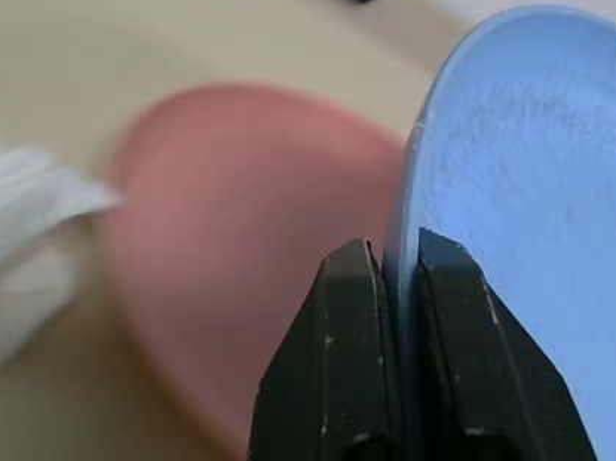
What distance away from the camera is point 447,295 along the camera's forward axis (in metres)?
0.073

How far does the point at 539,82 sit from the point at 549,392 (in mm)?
122

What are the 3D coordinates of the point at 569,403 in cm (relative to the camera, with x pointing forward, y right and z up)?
(6.3, 2.9, -1.9)

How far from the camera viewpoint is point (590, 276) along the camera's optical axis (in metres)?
0.150

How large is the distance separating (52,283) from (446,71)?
111 millimetres

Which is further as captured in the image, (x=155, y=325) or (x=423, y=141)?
(x=155, y=325)

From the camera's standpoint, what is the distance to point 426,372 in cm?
7.0

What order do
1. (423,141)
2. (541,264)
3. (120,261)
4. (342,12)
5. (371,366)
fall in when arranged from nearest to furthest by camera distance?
(371,366) → (423,141) → (541,264) → (120,261) → (342,12)

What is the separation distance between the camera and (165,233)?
202mm

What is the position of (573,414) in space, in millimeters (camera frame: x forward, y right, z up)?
(62, 29, -20)

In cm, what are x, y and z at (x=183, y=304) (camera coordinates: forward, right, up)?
(18.3, -3.8, -2.3)

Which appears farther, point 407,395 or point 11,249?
point 11,249

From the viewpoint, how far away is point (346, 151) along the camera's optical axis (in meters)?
0.299

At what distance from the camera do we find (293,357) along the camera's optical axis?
0.224 ft

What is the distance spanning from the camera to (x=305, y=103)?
0.282 m

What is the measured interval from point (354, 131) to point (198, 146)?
0.095 meters

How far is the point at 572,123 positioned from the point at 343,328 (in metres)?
0.132

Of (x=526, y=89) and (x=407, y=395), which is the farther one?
(x=526, y=89)

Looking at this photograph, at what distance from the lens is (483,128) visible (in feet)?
0.475

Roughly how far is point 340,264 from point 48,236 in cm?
12.1

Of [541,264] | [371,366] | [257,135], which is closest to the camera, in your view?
[371,366]

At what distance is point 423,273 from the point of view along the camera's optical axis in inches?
3.08

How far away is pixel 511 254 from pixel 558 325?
20 mm
